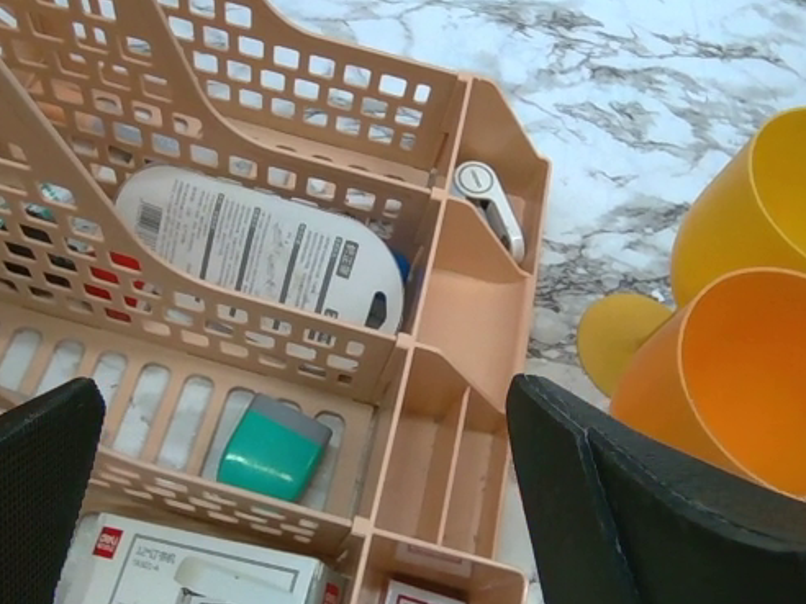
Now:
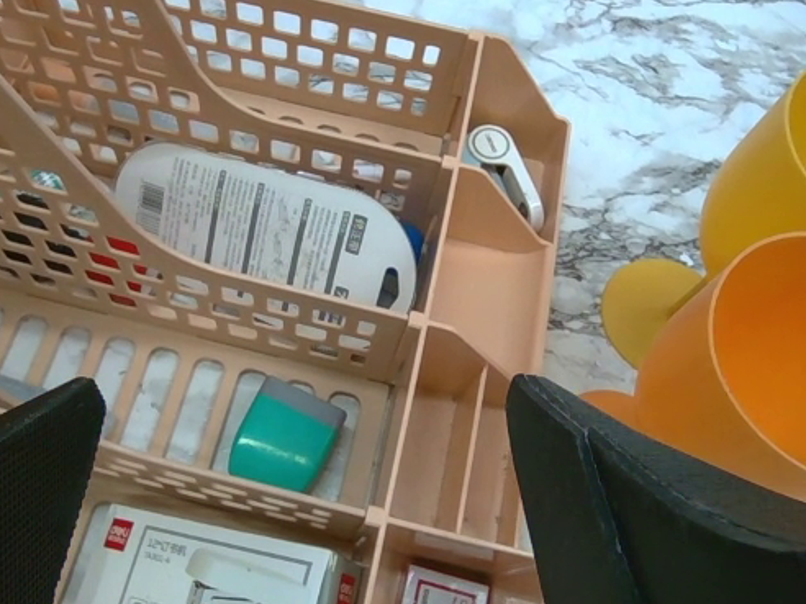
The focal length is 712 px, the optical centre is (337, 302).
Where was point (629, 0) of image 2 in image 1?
[607, 51]
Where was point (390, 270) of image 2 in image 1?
[379, 295]
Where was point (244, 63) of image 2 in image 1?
[243, 93]
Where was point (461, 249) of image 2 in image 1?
[446, 277]
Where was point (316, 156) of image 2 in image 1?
[311, 183]
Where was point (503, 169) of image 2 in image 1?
[487, 203]
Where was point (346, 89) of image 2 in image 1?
[339, 122]
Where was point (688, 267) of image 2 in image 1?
[659, 302]
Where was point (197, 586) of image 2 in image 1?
[185, 593]
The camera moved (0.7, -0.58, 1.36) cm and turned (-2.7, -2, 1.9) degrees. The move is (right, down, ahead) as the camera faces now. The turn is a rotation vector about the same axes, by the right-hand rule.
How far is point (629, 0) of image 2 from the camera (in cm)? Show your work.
Same point in image 1: (607, 51)
Lens distortion: small
Without the rotation = (607, 51) rotated by (2.7, 2, -1.9) degrees = (632, -1)
Disparity in x = 632 - 629 = 3 px, too small to triangulate
Estimated depth ≈ 49.8 cm
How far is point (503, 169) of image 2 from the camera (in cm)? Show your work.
Same point in image 1: (487, 203)
Lens distortion: small
Without the rotation = (487, 203) rotated by (2.7, 2, -1.9) degrees = (510, 162)
Disparity in x = 510 - 503 = 7 px, too small to triangulate
Estimated depth ≈ 39.8 cm
